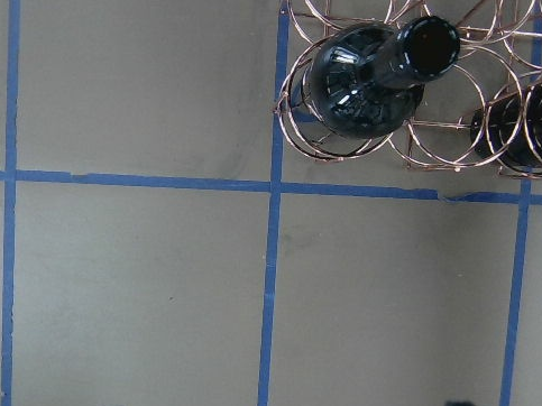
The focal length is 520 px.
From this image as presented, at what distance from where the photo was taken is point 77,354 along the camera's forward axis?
0.482m

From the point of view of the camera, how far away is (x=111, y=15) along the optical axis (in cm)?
47.2

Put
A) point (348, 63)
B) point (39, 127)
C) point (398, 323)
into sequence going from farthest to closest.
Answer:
point (398, 323) → point (39, 127) → point (348, 63)

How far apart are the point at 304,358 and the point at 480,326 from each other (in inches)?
6.83

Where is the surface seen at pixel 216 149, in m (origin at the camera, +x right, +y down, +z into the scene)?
(-0.051, -0.049, 0.485)

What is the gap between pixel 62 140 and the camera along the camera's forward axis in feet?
1.552

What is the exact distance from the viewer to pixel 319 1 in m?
0.488

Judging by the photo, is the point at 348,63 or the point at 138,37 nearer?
the point at 348,63

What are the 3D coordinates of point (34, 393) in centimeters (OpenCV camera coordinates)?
(-22.6, 18.2, 48.0)

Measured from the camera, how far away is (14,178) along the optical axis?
1.545 ft

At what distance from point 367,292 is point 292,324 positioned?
7.8 centimetres

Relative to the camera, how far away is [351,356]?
1.650 feet

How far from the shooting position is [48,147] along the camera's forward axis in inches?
18.59

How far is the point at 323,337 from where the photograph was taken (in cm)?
50.0

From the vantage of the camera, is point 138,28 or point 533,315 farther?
point 533,315

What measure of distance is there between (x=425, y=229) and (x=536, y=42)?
20.2cm

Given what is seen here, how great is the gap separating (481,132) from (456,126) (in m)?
0.043

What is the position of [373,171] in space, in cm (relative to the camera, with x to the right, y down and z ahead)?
(9.5, -3.0, 49.7)

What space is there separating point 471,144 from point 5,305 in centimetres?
46.3

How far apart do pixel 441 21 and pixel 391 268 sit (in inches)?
11.96

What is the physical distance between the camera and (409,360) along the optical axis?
1.666 ft

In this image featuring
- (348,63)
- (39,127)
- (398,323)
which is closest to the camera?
(348,63)
